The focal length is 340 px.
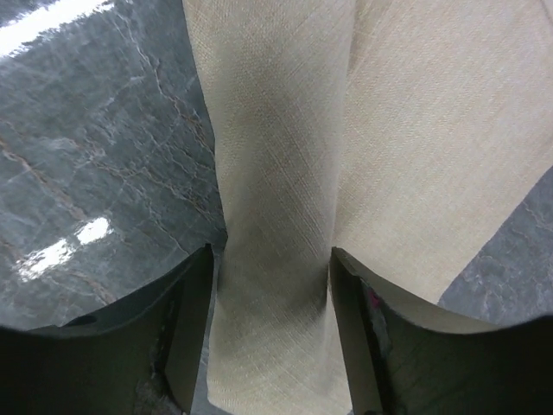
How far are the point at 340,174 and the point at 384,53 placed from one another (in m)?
0.059

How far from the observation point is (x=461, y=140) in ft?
0.604

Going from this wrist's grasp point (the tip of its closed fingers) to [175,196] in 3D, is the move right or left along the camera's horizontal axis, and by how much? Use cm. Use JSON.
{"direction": "left", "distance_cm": 4.1}

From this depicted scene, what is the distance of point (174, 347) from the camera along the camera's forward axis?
0.297 feet

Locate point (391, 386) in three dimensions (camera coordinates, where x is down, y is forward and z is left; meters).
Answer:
(0.038, 0.072, -0.025)

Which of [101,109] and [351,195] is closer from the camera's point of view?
[101,109]

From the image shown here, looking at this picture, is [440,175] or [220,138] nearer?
[220,138]

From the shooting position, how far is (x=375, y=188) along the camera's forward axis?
17.6cm

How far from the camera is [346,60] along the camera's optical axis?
0.139 m

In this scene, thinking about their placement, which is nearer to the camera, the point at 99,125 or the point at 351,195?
the point at 99,125

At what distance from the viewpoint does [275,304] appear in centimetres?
14.2

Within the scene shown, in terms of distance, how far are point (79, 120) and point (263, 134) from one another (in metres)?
0.069

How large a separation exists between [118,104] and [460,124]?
16.9 cm

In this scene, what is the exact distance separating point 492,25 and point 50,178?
0.705ft

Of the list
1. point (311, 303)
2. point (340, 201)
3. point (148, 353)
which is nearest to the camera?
point (148, 353)

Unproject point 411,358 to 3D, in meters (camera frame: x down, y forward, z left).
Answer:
(0.027, 0.061, -0.025)

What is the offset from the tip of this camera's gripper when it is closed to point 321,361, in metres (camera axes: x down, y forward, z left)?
(0.051, 0.009, -0.024)

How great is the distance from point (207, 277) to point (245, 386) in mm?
55

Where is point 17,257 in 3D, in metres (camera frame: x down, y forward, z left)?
(0.019, 0.132, 0.102)

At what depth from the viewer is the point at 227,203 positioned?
14.2 centimetres

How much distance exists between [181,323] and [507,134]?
20.4 centimetres

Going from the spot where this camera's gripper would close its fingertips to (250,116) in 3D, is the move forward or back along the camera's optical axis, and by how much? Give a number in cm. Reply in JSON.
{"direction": "back", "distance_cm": 2.0}

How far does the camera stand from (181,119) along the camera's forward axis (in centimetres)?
13.5

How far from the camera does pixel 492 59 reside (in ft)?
0.575

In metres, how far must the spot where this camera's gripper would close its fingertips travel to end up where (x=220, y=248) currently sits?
0.027

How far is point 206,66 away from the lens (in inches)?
5.04

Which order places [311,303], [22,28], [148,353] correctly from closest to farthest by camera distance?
[148,353], [22,28], [311,303]
